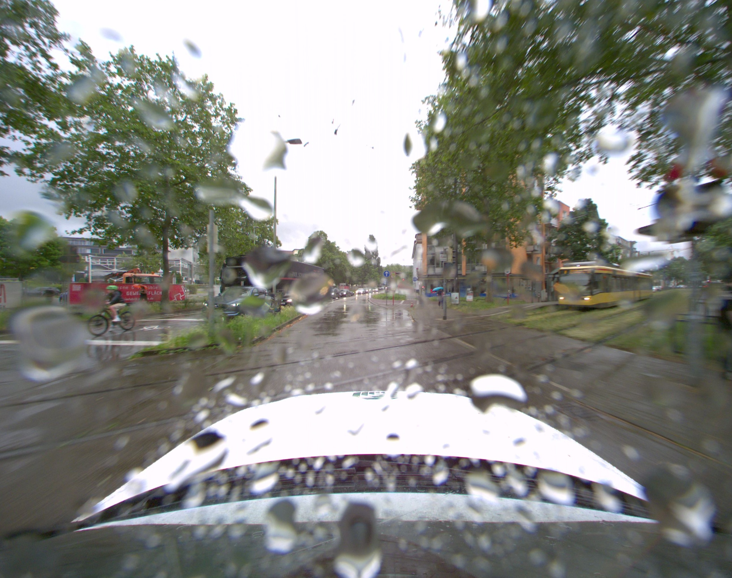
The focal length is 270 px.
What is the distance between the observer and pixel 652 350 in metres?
6.44

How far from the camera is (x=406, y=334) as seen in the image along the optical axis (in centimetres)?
920

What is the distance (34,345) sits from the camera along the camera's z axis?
732 centimetres

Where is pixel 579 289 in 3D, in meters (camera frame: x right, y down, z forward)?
(13.60, 0.12, 17.87)

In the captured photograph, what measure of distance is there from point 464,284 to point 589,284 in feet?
58.9

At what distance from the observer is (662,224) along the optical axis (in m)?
4.55

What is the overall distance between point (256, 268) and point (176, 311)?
571 cm

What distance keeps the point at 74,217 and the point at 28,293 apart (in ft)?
17.3

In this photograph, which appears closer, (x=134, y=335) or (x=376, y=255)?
(x=134, y=335)

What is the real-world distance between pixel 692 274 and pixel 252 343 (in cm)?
913

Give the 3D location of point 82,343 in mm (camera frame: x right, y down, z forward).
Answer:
(-8131, 1560, 7708)

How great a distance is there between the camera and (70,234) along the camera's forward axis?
618 inches

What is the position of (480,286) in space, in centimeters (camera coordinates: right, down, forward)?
(1396, -16, 3487)

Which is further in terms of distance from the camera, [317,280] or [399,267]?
[317,280]

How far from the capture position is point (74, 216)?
634 inches

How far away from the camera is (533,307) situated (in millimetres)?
18387

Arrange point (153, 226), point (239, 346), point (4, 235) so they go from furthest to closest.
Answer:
point (4, 235) → point (153, 226) → point (239, 346)

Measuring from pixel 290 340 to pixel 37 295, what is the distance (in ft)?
64.4

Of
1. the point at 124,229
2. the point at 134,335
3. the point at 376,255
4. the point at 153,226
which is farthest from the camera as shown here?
the point at 376,255

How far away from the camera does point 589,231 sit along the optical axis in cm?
3466

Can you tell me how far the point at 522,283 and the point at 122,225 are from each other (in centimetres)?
4105

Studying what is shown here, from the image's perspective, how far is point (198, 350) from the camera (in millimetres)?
6902

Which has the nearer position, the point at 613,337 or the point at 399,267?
the point at 613,337
